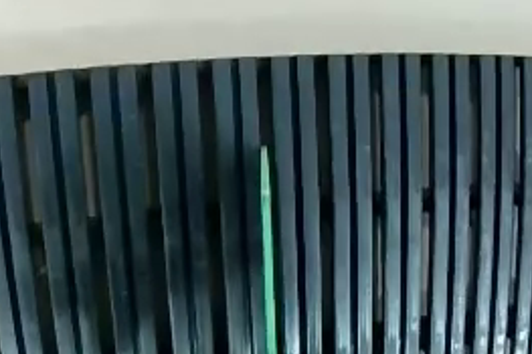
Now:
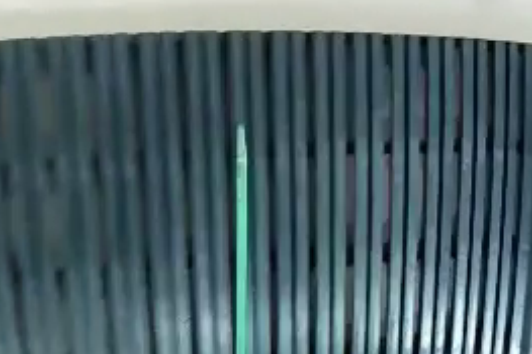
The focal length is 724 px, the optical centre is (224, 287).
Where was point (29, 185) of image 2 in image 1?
[16, 256]
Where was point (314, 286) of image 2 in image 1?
out of view
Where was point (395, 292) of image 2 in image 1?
out of view
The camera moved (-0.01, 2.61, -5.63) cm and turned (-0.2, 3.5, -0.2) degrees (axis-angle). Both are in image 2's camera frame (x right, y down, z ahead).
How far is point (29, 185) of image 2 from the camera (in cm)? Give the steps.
Same point in image 1: (16, 256)
Lens distortion: too large to triangulate
Depth ≈ 24.2 cm
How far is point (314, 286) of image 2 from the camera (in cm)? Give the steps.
Same point in image 1: out of view, so can't triangulate
Depth ≈ 27.7 cm
